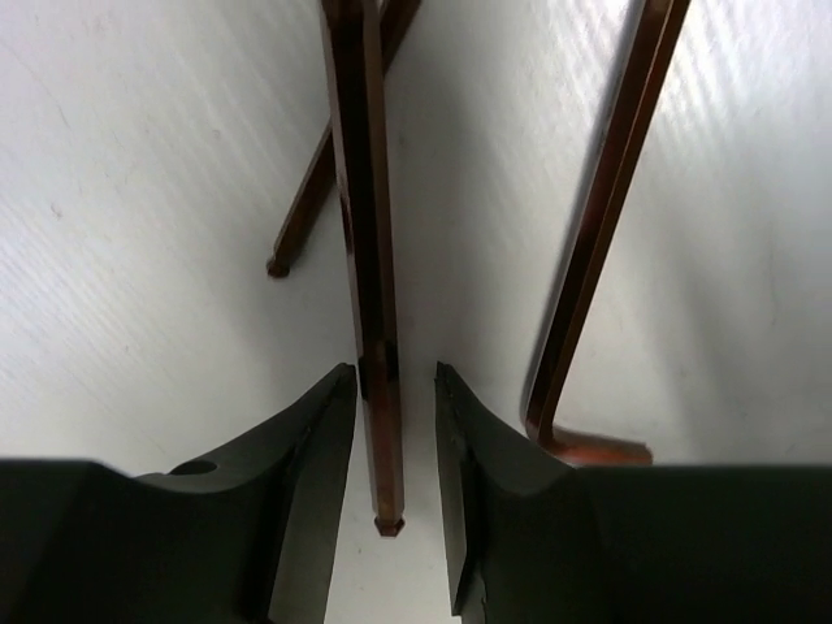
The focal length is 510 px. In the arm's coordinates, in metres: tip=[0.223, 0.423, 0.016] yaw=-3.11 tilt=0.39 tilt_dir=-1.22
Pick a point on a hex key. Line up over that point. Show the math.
Hex key: pixel (659, 20)
Going straight down, the gripper lands at: (394, 376)
Offset right in the image ≈ 0.053 m
Offset up in the image ≈ 0.090 m
Image right, in the arm's axes = (cos(yaw), sin(yaw)) = (cos(-3.11), sin(-3.11)) = (-1.000, -0.032)
Image up, in the arm's axes = (-sin(yaw), cos(yaw)) = (0.032, -1.000)
Move = offset right · image right + offset up · image up = 0.053 · (-1.000, -0.032) + 0.090 · (0.032, -1.000) = (-0.050, -0.092) m
Target = tip + move = (0.223, 0.423) + (-0.050, -0.092) = (0.173, 0.331) m
Distance to move = √((-0.050)² + (-0.092)²) = 0.105 m
Lined up to begin with (within 0.02 m)? 0.105 ≥ 0.02, so no
